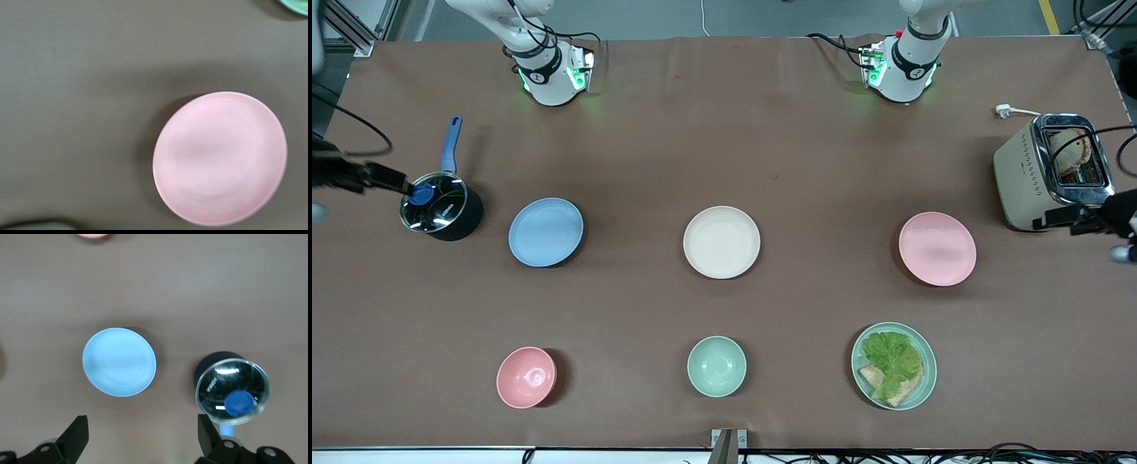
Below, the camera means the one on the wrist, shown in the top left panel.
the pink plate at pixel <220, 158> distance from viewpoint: 41.1 cm
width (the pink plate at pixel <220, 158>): 20.0 cm
